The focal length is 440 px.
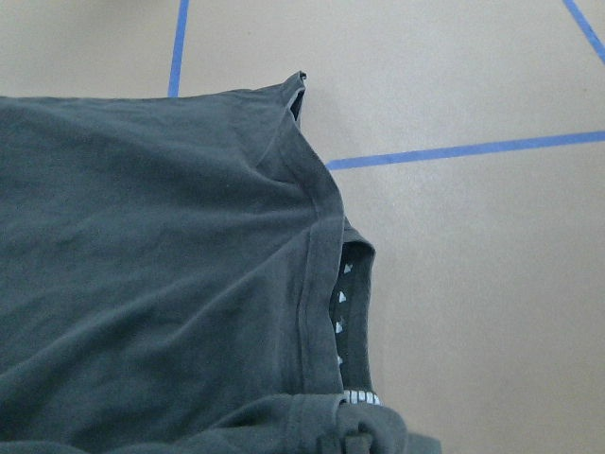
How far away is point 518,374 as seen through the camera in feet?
0.846

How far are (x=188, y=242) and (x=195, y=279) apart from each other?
30 mm

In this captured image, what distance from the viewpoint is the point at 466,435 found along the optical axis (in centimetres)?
24.3

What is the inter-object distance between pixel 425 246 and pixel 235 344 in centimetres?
14.6

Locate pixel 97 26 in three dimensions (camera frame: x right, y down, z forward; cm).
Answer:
(-22.8, -22.0, 48.2)

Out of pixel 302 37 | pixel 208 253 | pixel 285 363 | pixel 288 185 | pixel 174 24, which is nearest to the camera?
pixel 285 363

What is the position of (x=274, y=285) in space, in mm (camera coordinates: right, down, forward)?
(-19, 38, 280)

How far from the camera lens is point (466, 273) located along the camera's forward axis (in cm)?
29.4

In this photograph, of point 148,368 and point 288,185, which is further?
point 288,185

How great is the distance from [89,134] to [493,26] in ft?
1.272

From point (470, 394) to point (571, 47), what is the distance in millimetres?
337

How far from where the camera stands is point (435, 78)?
15.55 inches

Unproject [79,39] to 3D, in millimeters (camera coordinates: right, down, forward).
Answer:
(-242, -202, 472)

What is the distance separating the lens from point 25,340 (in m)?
0.284

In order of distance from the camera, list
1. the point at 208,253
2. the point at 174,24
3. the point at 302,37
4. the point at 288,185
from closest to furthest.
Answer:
the point at 208,253
the point at 288,185
the point at 302,37
the point at 174,24

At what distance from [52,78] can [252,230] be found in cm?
30.0

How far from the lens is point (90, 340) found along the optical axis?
0.278m

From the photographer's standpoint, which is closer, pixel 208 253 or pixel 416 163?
pixel 208 253

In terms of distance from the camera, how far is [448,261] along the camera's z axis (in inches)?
11.80

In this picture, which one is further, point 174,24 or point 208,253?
point 174,24

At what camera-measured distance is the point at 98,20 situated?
489 millimetres

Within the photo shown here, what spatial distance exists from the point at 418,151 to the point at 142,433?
276mm

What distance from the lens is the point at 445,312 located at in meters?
0.281
